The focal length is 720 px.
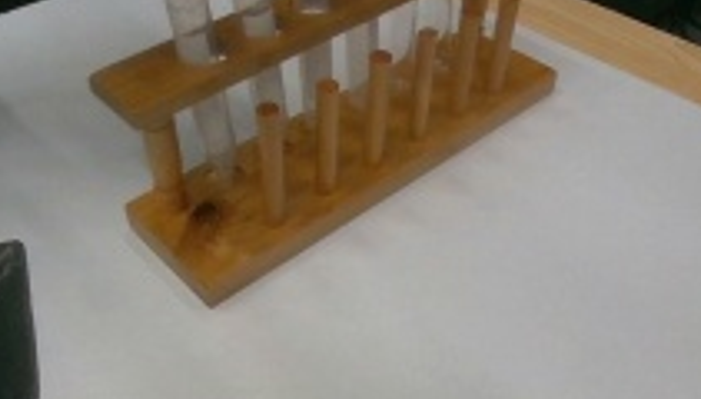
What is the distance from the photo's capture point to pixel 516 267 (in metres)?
0.32

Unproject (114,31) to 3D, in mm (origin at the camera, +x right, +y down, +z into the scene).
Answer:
(-158, -112, 478)

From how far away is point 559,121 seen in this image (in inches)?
15.84

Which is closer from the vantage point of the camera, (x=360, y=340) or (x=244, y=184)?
(x=360, y=340)

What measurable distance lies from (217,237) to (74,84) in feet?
0.60

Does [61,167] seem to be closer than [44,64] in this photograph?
Yes

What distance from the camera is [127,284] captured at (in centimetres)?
31.1

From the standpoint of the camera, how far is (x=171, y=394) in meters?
0.27

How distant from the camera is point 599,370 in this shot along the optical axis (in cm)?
28.0

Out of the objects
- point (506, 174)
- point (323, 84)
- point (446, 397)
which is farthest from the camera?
point (506, 174)

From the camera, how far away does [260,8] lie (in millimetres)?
295

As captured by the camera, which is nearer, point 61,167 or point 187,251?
point 187,251

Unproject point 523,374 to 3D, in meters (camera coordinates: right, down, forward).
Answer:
(0.066, 0.067, 0.278)

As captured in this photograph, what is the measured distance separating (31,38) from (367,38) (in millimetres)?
257

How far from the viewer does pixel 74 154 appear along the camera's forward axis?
379mm

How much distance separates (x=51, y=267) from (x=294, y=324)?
0.378ft

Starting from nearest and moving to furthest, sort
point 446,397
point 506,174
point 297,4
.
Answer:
1. point 446,397
2. point 297,4
3. point 506,174

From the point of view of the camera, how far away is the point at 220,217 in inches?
12.64

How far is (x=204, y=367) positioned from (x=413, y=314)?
0.289 ft

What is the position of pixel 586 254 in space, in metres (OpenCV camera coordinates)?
(0.104, 0.025, 0.327)

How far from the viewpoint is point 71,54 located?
17.89 inches

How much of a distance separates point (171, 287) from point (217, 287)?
0.03 meters

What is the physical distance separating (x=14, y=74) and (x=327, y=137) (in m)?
0.24
